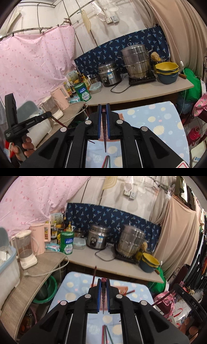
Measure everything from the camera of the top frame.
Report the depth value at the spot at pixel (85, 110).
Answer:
About 86.3 centimetres.
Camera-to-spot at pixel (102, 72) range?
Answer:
About 91.5 centimetres.
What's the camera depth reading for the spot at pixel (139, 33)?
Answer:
About 77.7 centimetres.
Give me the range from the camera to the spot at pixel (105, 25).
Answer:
About 94.3 centimetres.
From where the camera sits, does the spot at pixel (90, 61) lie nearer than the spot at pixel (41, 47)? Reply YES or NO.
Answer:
NO.
